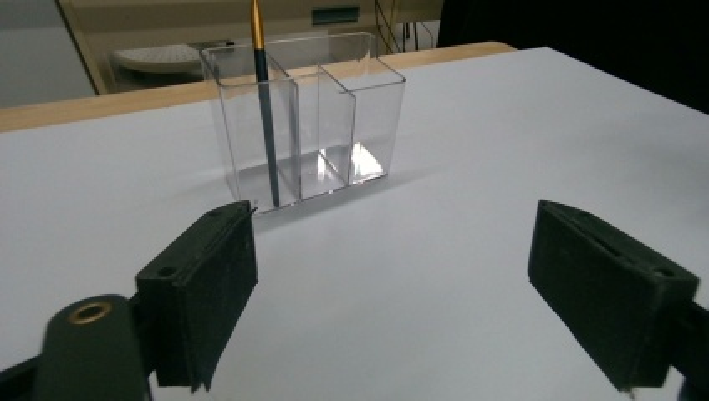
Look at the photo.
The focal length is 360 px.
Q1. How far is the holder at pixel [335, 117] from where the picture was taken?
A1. 9.6 inches

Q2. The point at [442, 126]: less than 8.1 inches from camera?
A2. nope

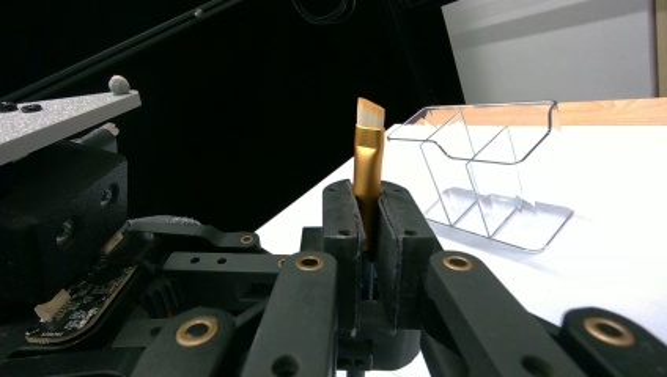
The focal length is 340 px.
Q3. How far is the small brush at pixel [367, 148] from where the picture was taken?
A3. 4.0 inches

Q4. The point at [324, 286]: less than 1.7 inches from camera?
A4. nope

